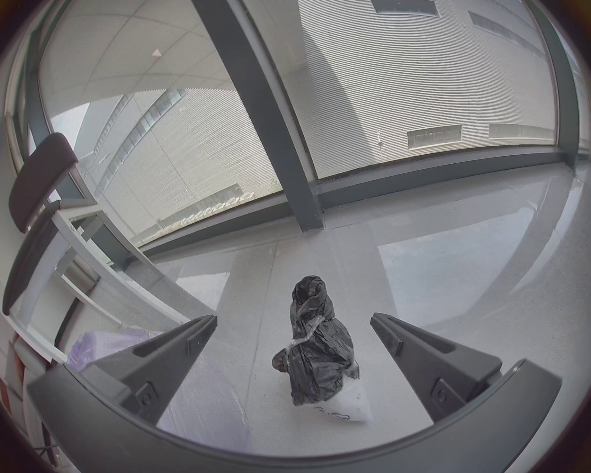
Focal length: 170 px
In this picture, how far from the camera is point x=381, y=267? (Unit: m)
0.297 metres.
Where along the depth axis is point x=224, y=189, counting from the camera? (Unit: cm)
57.0 centimetres.
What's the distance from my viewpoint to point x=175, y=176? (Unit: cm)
54.4 centimetres.
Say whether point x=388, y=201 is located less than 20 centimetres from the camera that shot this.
No.
